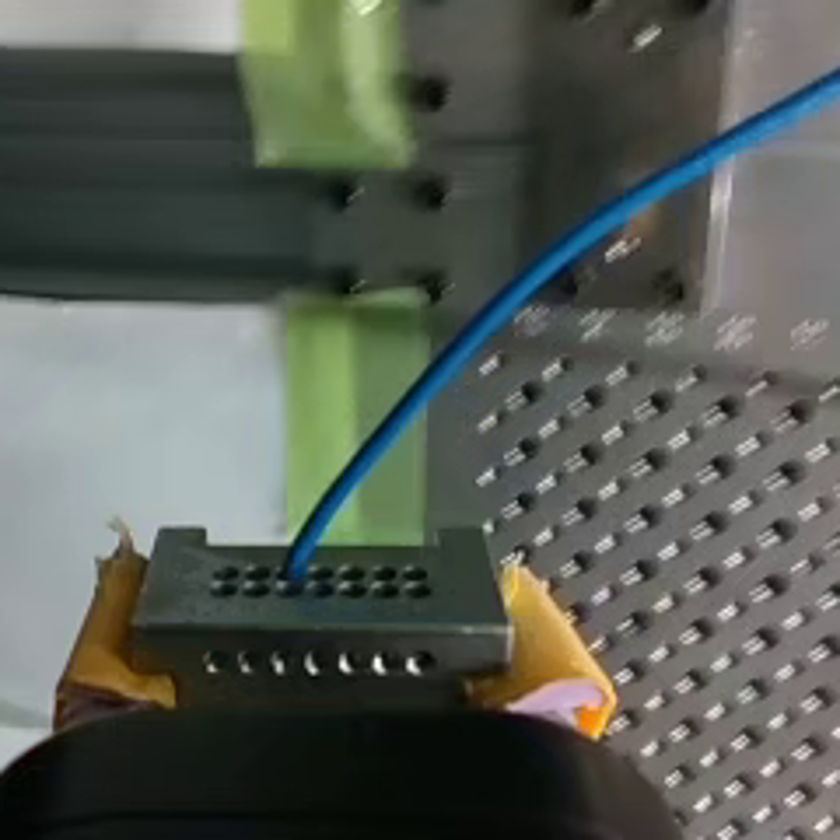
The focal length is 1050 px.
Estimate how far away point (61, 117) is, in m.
0.366
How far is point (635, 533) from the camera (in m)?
0.350
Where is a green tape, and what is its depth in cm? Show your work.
Location: (323, 50)
Edge pixels: (246, 84), (400, 84)
Size in the image = 400 - 246 = 154 px
Physical size ≈ 4.8 cm
Depth = focal length · physical size / size in the image = 1050 · 4.8 / 154 = 32.7 cm
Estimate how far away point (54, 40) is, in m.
0.343
